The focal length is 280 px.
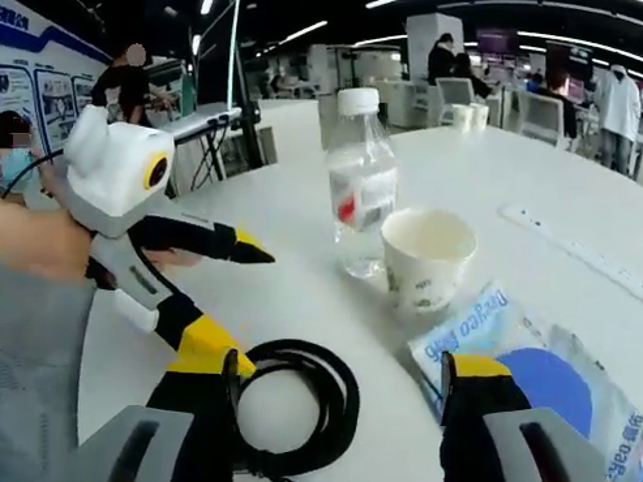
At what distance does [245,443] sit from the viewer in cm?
13.7

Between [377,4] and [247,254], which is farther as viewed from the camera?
[377,4]

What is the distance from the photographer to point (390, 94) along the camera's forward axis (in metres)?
3.785

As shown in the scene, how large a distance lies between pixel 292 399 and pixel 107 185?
0.185 meters

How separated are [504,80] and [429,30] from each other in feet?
7.250

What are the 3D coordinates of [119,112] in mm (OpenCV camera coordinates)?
(-1265, -772, 1221)

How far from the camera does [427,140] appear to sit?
66.7 cm

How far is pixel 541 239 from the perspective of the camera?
0.891ft

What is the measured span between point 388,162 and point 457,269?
0.328ft

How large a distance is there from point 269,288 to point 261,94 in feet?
16.606

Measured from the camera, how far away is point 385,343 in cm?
20.3

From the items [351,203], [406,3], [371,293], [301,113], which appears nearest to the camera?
[351,203]

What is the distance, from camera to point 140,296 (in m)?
0.141

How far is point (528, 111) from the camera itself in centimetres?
162.0

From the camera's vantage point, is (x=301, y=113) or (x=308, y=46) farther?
(x=308, y=46)

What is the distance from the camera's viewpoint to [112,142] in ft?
0.415

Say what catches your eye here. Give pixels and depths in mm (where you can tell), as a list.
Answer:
- paper cup (427, 257)
- black cable (291, 404)
- white power strip (584, 257)
- water bottle (360, 183)
- monitor (219, 65): 477 mm
- blue packet (545, 384): 124 mm

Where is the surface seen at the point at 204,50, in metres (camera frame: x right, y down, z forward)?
(-0.333, -0.521, 0.574)
